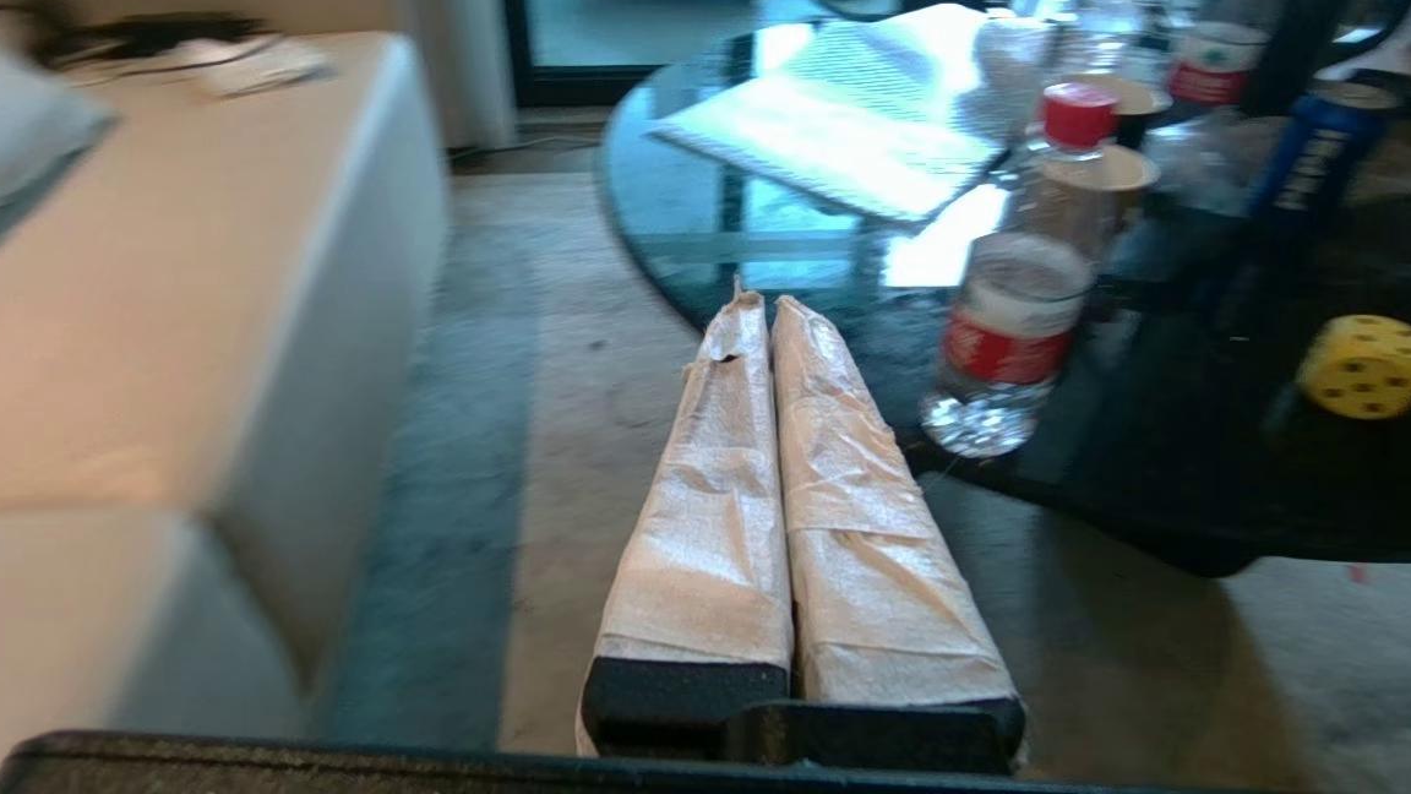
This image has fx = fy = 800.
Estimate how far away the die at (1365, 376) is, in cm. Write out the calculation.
Actual size ~ 6.9 cm
Endpoints: (1345, 417), (1394, 319)
Size in the image = sqrt((1394 - 1345)**2 + (417 - 319)**2) = 110 px
Distance from the camera = focal length * actual size / size in the image = 800 * 6.9 / 110 = 50.2 cm
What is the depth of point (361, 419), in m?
0.72
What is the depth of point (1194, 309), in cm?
60.0
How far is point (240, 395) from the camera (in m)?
0.54
